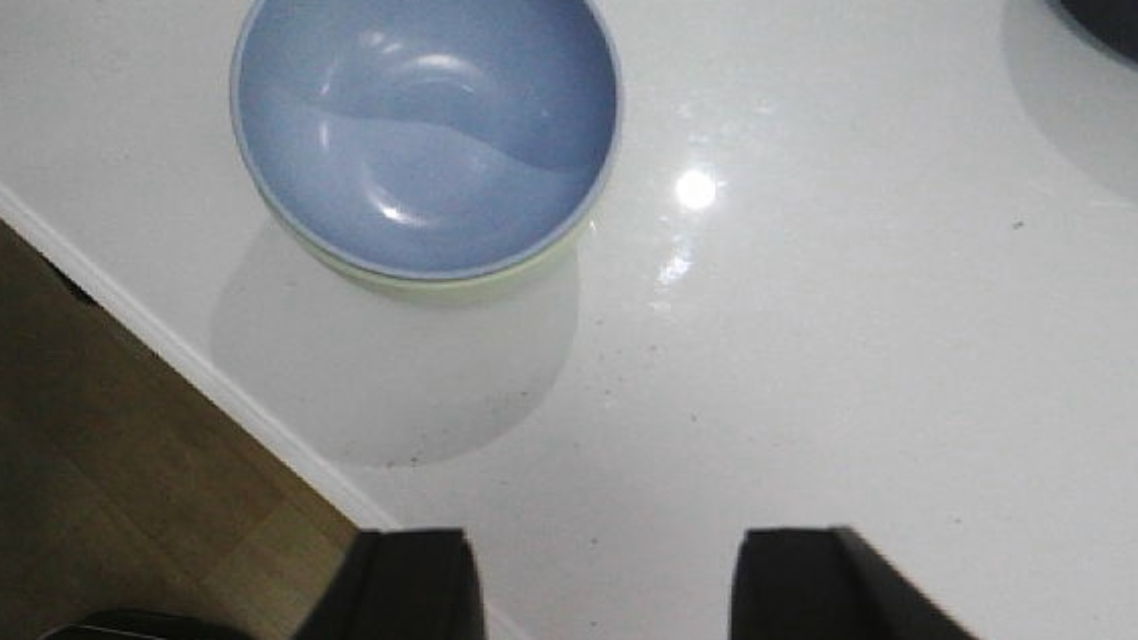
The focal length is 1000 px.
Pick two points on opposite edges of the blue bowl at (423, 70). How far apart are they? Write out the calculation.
True size ~ 13.2 cm
Edges: (232, 98), (616, 98)
Size in pixels = 616 - 232 = 384 px
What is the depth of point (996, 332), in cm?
40.6
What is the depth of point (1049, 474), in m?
0.383
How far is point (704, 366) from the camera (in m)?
0.392
